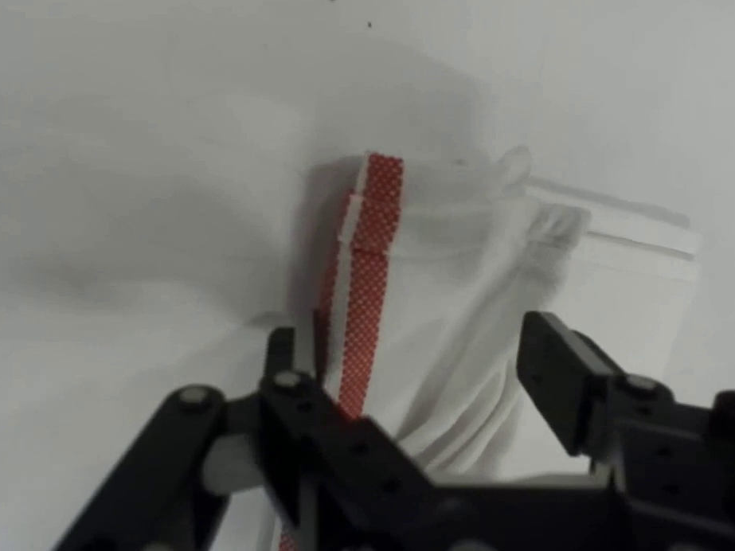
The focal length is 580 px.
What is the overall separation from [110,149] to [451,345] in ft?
0.43

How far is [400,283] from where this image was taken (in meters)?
0.18

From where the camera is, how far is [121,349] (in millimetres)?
142

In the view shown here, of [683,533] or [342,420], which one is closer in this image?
[683,533]

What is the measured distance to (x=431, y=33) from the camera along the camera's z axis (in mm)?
176

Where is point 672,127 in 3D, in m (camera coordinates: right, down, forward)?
(0.140, -0.068, 0.284)

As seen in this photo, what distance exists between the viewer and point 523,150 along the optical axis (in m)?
0.21

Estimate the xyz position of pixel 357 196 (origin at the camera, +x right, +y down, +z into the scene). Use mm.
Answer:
(-3, -23, 169)

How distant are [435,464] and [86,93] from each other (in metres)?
0.17

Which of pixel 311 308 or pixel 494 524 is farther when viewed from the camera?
pixel 311 308

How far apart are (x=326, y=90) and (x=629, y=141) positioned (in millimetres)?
162

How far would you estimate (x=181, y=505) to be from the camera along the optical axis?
0.286 feet

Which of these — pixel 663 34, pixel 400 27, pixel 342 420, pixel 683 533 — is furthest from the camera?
pixel 663 34

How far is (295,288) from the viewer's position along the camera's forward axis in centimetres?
17.1

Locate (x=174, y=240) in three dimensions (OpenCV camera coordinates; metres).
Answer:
(-0.048, -0.009, 0.143)

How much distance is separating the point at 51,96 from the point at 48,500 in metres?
0.10

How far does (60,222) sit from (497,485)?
0.10 metres

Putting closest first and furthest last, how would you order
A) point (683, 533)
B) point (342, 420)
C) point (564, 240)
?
point (683, 533)
point (342, 420)
point (564, 240)

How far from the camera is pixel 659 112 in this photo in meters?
0.27

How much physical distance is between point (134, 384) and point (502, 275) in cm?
12.8

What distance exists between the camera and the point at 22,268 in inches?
4.80

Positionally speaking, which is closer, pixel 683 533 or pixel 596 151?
pixel 683 533

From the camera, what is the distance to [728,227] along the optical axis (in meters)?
0.36
